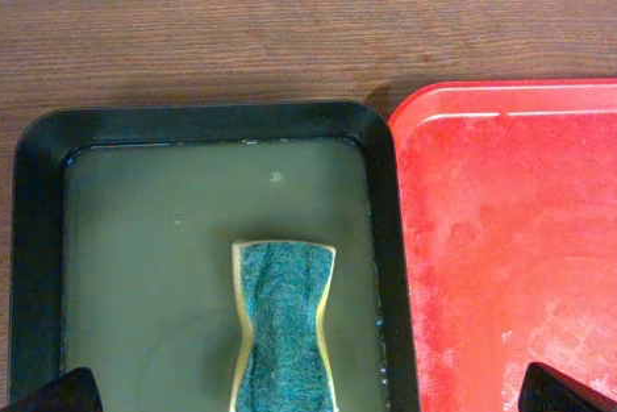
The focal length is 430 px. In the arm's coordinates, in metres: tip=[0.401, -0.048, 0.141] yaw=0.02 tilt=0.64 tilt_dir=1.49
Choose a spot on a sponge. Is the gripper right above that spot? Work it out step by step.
Sponge: at (283, 328)
Going straight down, the gripper lands at: (293, 348)
Error right in the image ~ -0.005 m
Error up in the image ~ 0.009 m
Image right, in the arm's axes = (cos(yaw), sin(yaw)) = (cos(0.02), sin(0.02)) = (1.000, 0.020)
Image up, in the arm's axes = (-sin(yaw), cos(yaw)) = (-0.020, 1.000)
Move = error right * image right + error up * image up = -0.005 * (1.000, 0.020) + 0.009 * (-0.020, 1.000) = (-0.005, 0.009) m
New position = tip + move = (0.401, -0.048) + (-0.005, 0.009) = (0.396, -0.039) m
Distance to move = sqrt((-0.005)**2 + 0.009**2) = 0.010 m
Lined up (within 0.02 m)? 0.010 < 0.02, so yes
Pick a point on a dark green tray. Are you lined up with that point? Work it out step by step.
Dark green tray: at (36, 263)
Going straight down, the gripper lands at: (293, 348)
Error right in the image ~ -0.129 m
Error up in the image ~ 0.040 m
Image right, in the arm's axes = (cos(yaw), sin(yaw)) = (cos(0.02), sin(0.02)) = (1.000, 0.020)
Image up, in the arm's axes = (-sin(yaw), cos(yaw)) = (-0.020, 1.000)
Move = error right * image right + error up * image up = -0.129 * (1.000, 0.020) + 0.040 * (-0.020, 1.000) = (-0.130, 0.037) m
New position = tip + move = (0.401, -0.048) + (-0.130, 0.037) = (0.271, -0.011) m
Distance to move = sqrt((-0.130)**2 + 0.037**2) = 0.135 m
Lined up (within 0.02 m)? 0.135 >= 0.02, so no
